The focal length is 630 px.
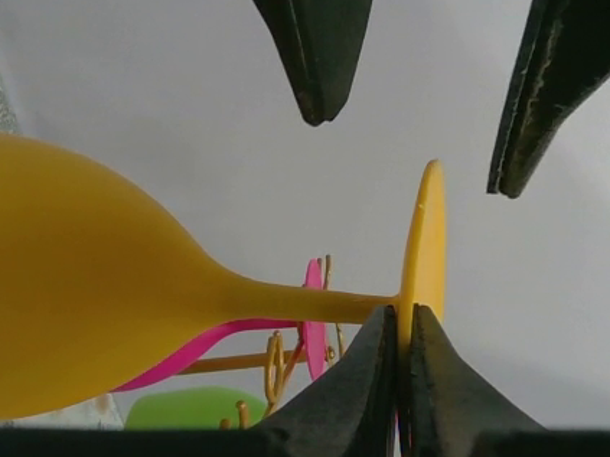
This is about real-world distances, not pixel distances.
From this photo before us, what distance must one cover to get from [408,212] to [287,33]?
1.913 feet

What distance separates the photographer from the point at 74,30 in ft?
2.167

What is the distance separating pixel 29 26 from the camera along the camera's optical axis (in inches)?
26.19

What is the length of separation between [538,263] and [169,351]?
614 mm

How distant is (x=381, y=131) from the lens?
658 millimetres

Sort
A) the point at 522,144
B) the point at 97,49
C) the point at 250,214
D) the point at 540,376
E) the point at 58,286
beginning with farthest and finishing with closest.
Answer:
the point at 540,376, the point at 250,214, the point at 97,49, the point at 58,286, the point at 522,144

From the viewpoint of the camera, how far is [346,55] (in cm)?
14.2

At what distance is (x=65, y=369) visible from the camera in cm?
16.1

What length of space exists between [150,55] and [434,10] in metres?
0.289

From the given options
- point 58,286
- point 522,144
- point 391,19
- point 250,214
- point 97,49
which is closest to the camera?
point 522,144

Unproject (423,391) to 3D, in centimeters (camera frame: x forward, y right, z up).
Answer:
(8.7, 1.7, -2.3)

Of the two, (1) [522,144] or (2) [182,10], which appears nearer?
(1) [522,144]

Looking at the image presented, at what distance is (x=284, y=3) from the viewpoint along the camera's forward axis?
4.67 inches

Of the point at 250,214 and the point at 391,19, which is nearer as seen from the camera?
the point at 391,19

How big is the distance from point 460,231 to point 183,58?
1.143 ft

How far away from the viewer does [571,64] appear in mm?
98

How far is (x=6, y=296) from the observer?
15.1cm

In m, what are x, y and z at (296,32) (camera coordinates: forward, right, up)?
(0.124, -0.001, 0.038)

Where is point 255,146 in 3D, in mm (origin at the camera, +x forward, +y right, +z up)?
(687, -50, 88)

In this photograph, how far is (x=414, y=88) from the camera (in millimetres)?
636

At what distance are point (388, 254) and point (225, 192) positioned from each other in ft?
0.645

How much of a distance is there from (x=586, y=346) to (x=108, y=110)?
62.2cm

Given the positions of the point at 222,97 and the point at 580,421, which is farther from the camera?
the point at 580,421
